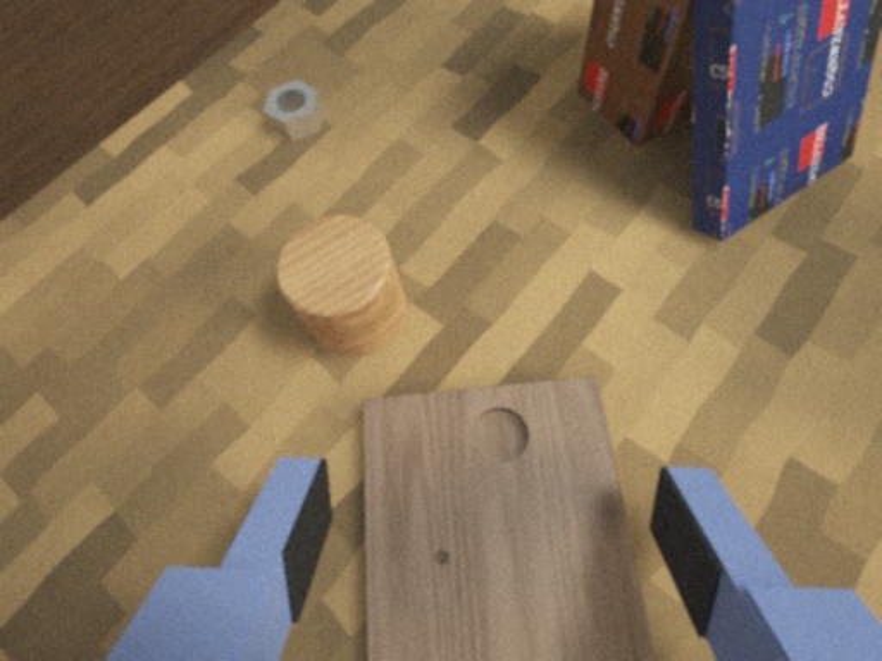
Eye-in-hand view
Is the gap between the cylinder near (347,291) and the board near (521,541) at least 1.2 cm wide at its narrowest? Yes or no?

Yes.

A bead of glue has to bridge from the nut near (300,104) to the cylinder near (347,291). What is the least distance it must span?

8.9 cm.

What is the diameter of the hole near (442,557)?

0.5 cm.

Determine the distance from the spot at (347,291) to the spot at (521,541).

10.6 cm.

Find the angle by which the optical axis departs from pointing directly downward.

24 degrees.

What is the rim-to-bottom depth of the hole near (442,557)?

0.4 cm.

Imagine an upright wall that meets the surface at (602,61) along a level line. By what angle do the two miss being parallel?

0 degrees.

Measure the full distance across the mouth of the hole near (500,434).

2.1 cm.

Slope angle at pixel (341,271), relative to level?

0 degrees.

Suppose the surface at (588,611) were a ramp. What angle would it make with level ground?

0 degrees.

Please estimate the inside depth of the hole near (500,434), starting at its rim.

0.6 cm.

